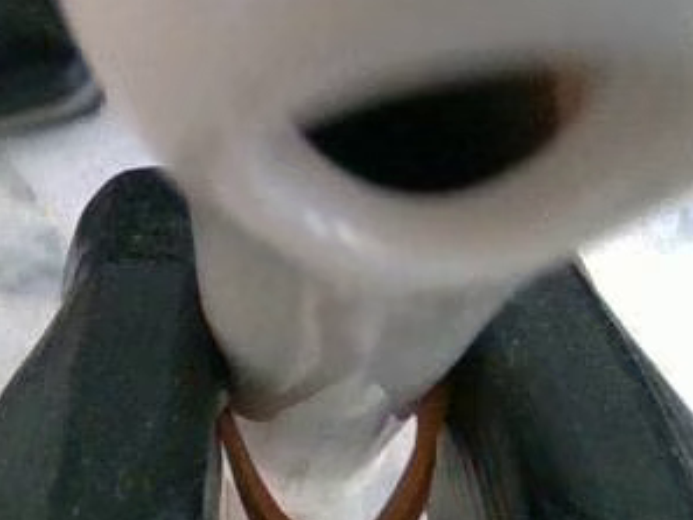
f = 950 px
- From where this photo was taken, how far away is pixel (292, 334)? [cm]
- Close to 6 cm.
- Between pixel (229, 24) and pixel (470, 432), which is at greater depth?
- Pixel (470, 432) is deeper.
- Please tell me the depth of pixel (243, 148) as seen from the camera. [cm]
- The depth is 5 cm.
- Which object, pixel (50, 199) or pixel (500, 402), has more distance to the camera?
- Pixel (50, 199) is the more distant one.
